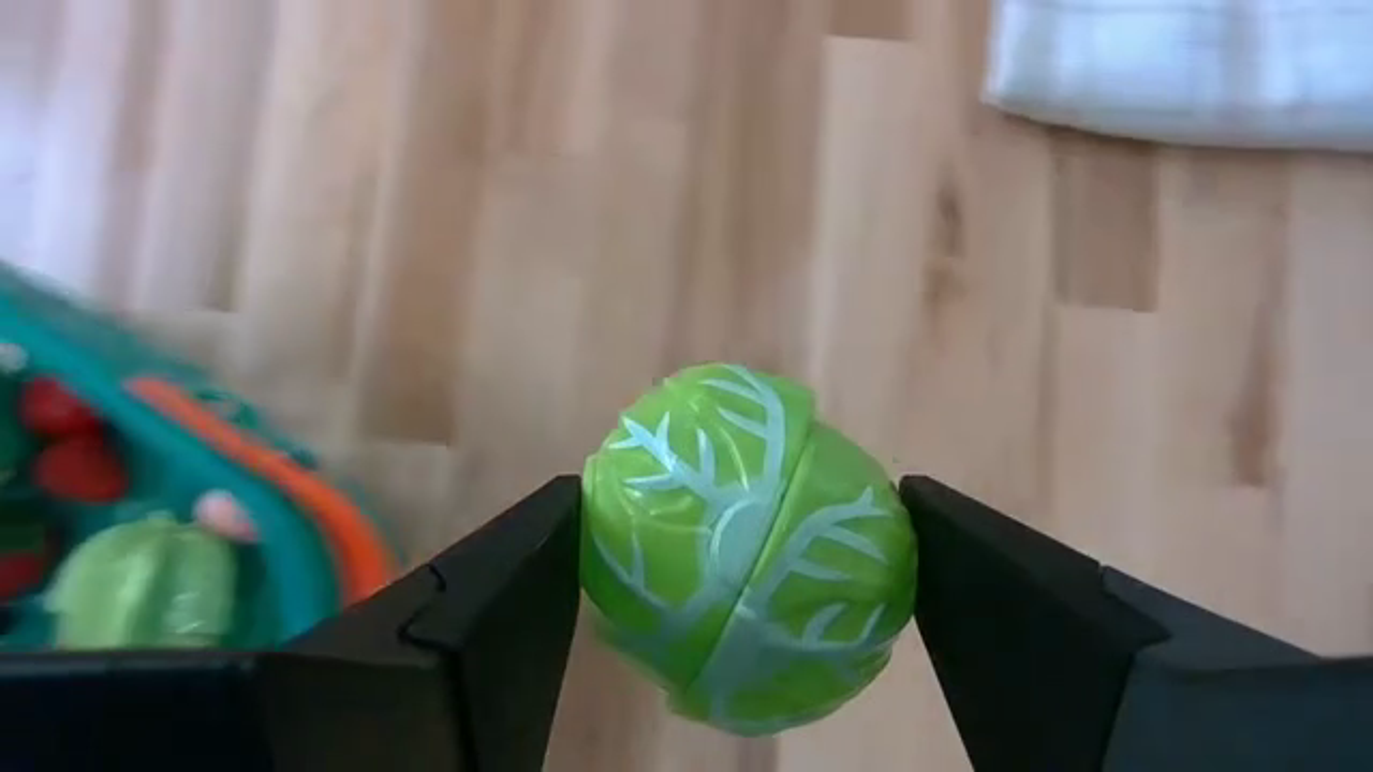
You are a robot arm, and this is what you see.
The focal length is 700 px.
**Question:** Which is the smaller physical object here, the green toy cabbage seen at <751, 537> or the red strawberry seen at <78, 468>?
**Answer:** The red strawberry.

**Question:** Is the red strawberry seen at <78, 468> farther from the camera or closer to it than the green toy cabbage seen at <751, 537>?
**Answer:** Farther.

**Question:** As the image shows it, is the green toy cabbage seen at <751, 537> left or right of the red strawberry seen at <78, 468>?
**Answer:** Right.

